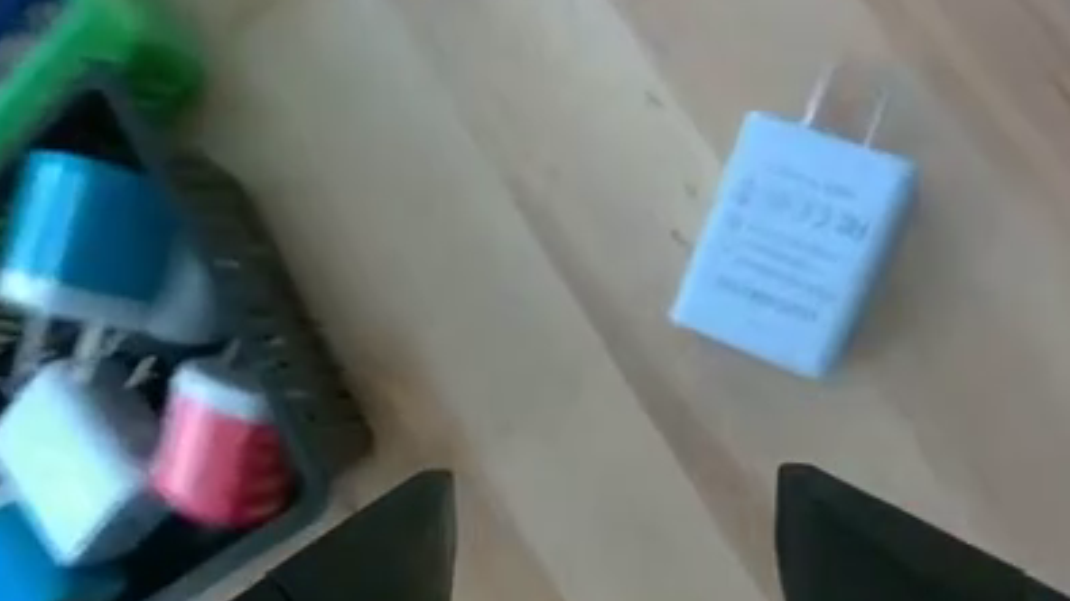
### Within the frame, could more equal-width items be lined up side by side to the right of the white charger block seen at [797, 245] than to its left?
no

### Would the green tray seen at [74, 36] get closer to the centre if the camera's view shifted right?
no

